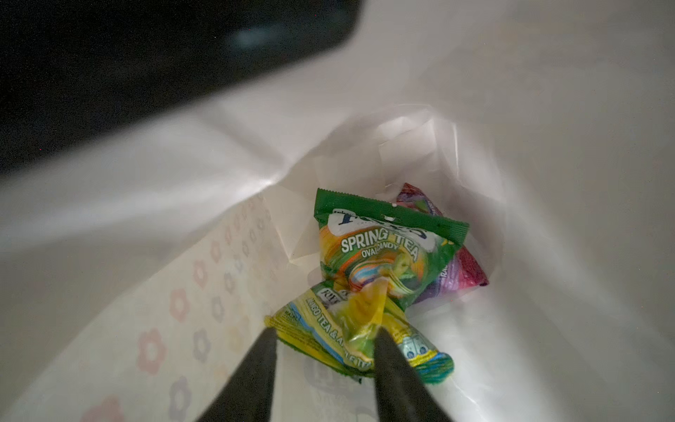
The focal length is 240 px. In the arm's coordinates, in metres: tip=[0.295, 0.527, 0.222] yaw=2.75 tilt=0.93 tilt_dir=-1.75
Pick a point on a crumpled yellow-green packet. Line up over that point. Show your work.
Crumpled yellow-green packet: pixel (339, 321)
Spot straight below the gripper: (348, 333)
Offset right in the picture ≈ -0.006 m
Offset up in the picture ≈ 0.007 m
Picture right, in the arm's axes = (cos(yaw), sin(yaw)) = (cos(2.75), sin(2.75)) = (-0.924, 0.382)
Picture up, in the arm's axes = (-sin(yaw), cos(yaw)) = (-0.382, -0.924)
Move = offset right × picture right + offset up × picture up = -0.006 × (-0.924, 0.382) + 0.007 × (-0.382, -0.924) = (0.003, -0.009) m
Goal = tip + move = (0.295, 0.527) + (0.003, -0.009) = (0.298, 0.518) m
Length of the move = √(0.003² + (-0.009)²) = 0.009 m
Lined up already (within 0.02 m)? 0.009 < 0.02, so yes
